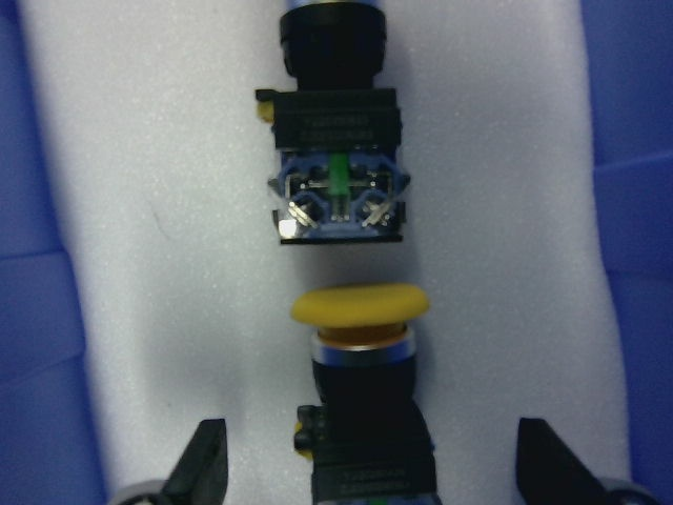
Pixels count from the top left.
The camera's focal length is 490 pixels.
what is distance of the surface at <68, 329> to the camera Maybe 14.9 centimetres.
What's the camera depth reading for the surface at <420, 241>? 15.5 centimetres from the camera.
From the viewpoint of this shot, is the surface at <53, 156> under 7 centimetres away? nope
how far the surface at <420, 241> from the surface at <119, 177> 9.7 centimetres or so.
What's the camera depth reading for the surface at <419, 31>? The camera is 15.1 centimetres from the surface at <419, 31>.
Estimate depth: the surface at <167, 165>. About 15.3 centimetres from the camera.
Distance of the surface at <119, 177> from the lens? Looks like 15.3 centimetres.
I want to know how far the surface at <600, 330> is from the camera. 15.7 centimetres.
